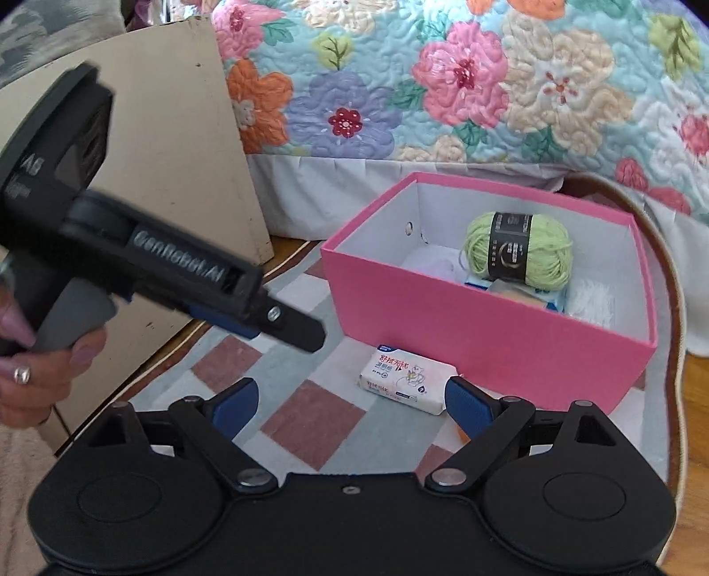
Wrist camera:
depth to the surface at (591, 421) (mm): 71
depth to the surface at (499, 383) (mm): 265
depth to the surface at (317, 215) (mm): 503
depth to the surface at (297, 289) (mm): 436
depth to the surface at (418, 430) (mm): 260
